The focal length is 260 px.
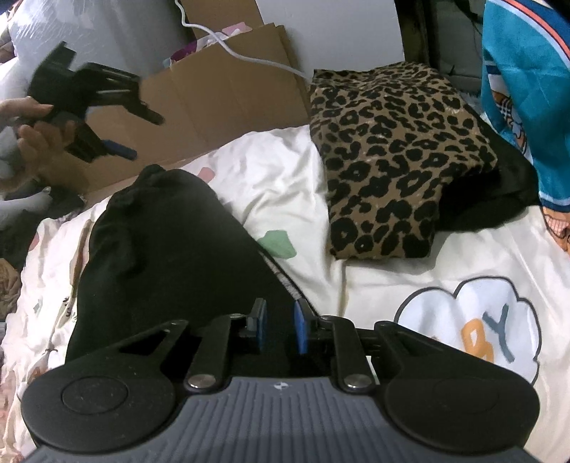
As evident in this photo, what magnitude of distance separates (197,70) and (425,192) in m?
0.45

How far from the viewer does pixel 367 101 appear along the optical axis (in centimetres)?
26.4

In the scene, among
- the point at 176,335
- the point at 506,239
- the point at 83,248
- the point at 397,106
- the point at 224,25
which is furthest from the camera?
the point at 224,25

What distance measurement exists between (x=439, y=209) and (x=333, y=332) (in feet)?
0.66

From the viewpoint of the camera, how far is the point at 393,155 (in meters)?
0.23

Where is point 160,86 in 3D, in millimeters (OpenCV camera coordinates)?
(-256, -326, 445)

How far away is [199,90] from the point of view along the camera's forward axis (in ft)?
1.46

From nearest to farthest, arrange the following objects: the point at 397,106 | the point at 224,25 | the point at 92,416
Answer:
the point at 92,416, the point at 397,106, the point at 224,25

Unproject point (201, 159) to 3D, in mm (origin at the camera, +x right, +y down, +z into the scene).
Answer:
(-159, -161, 487)

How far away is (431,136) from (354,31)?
10.98 inches

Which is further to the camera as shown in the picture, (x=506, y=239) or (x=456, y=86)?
(x=456, y=86)

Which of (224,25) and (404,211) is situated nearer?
(404,211)

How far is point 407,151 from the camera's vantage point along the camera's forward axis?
0.732ft

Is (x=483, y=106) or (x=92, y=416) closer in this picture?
(x=92, y=416)

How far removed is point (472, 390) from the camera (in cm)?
4.4

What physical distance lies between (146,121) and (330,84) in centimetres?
43.4

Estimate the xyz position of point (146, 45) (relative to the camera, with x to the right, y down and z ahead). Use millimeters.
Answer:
(-345, -499, 471)

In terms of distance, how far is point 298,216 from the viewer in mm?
296

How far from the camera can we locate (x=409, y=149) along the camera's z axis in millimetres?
223

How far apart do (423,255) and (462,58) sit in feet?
1.90

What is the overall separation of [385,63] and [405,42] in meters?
0.17

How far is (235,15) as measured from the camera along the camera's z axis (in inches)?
21.09

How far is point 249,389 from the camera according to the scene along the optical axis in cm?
5.4
